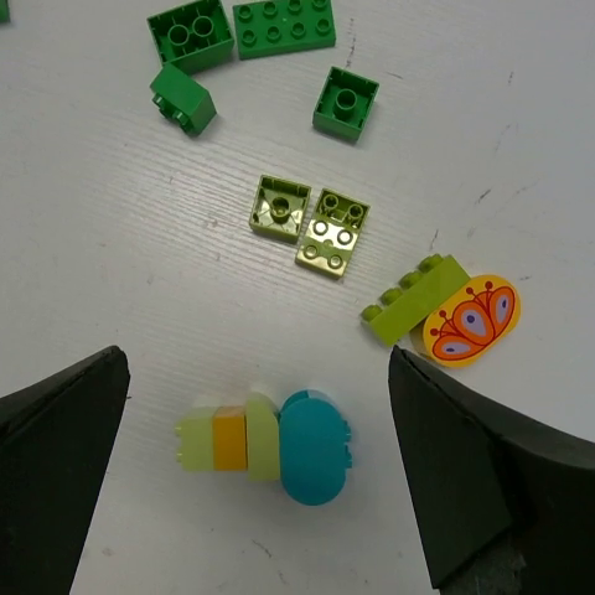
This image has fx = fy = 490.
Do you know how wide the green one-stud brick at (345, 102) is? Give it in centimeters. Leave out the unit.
3.3
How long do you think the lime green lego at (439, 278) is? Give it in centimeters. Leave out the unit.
6.4
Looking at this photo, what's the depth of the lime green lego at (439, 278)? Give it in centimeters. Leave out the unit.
28.4
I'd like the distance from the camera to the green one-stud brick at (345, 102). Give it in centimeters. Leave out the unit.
30.3
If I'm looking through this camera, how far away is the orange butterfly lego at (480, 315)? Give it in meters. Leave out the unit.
0.284
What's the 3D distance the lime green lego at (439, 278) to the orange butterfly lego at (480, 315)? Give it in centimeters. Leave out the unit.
3.2
